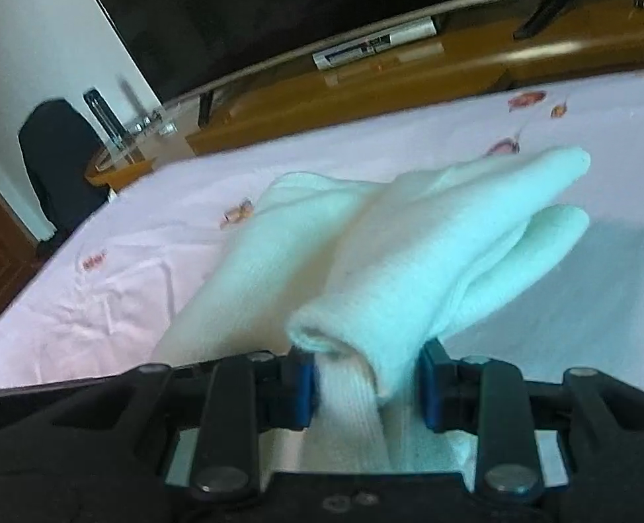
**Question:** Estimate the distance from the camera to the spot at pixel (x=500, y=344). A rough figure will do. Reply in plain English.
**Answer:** Looking through the camera, the spot at pixel (x=500, y=344) is about 0.23 m away.

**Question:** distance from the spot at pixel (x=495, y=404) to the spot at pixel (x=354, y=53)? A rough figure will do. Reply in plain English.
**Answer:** As the crow flies, the spot at pixel (x=495, y=404) to the spot at pixel (x=354, y=53) is 0.98 m.

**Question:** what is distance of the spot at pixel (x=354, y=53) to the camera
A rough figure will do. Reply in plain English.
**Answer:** The range from the camera to the spot at pixel (x=354, y=53) is 0.94 m.

